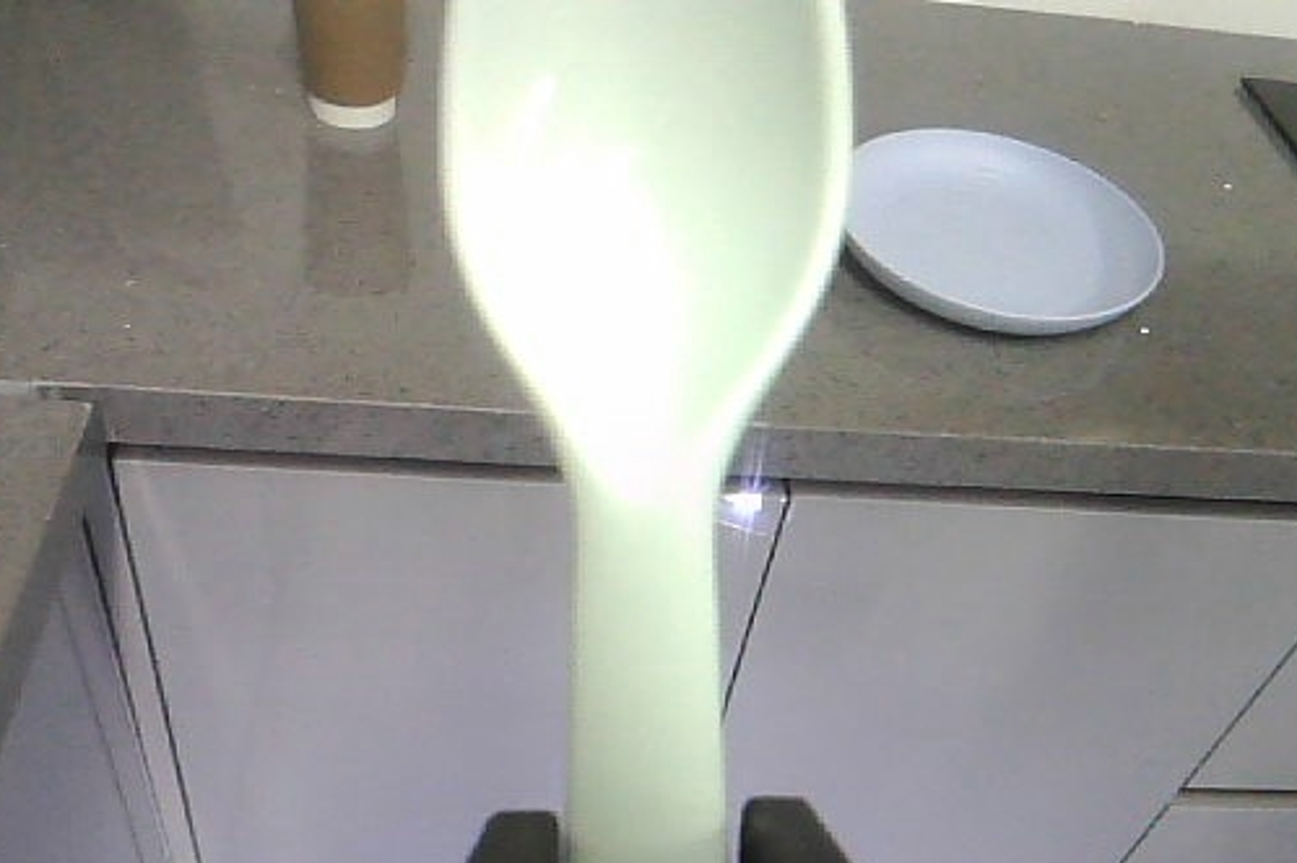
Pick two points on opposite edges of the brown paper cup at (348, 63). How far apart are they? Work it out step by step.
Real size ≈ 6.7 cm
Edge pixels: (302, 63), (404, 63)
Size in the image = 404 - 302 = 102 px
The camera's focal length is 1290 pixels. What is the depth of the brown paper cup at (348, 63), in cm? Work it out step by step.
Depth = focal length × real size / size in the image = 1290 × 6.7 / 102 = 84.7 cm
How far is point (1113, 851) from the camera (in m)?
1.179
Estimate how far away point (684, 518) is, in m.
0.130
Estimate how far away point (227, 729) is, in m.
0.940
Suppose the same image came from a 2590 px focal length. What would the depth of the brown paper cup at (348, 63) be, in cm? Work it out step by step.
Depth = focal length × real size / size in the image = 2590 × 6.7 / 102 = 170.1 cm
